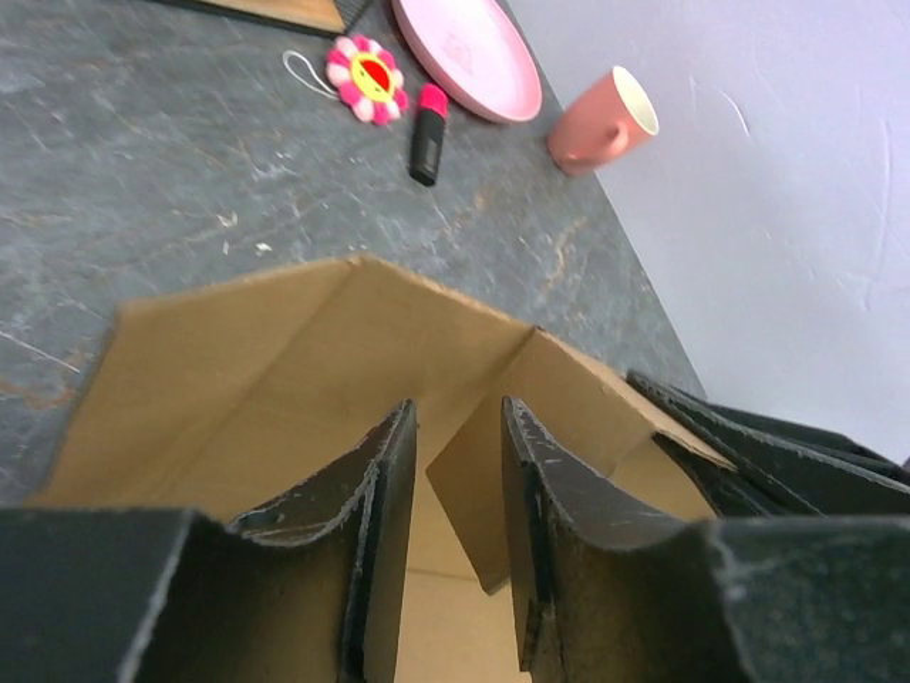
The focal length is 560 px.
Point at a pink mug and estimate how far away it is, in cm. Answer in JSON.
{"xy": [603, 123], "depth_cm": 57.2}
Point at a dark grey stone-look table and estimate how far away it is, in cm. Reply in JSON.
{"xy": [142, 171], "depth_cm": 29.2}
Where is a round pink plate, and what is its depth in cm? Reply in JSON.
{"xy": [471, 59], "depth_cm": 57.8}
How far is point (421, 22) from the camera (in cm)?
53.1
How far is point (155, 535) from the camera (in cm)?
3.4
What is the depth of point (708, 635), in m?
0.033
